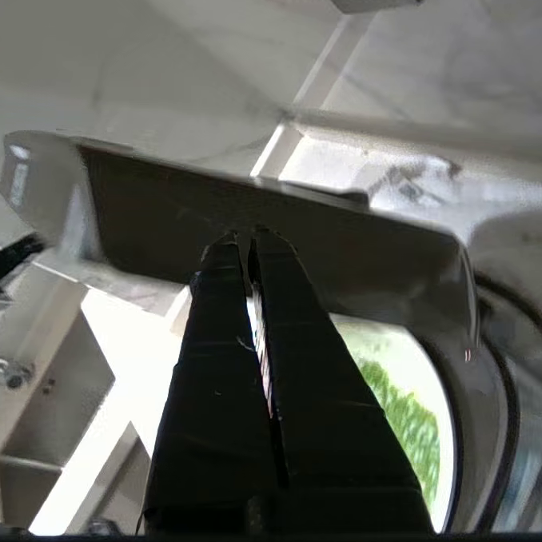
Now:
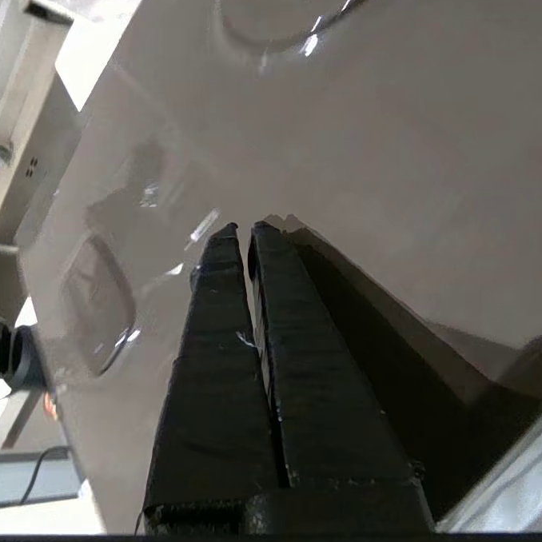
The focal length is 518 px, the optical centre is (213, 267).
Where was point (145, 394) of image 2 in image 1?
out of view
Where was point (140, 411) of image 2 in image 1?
out of view
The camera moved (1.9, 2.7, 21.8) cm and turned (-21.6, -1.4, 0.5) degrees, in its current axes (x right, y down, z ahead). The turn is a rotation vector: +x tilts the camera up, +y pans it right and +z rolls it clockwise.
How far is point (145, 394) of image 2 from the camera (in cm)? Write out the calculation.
Match in image 1: out of view, so can't triangulate
Depth ≈ 19.7 cm
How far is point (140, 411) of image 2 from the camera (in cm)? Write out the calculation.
Match in image 1: out of view, so can't triangulate
Depth ≈ 19.8 cm
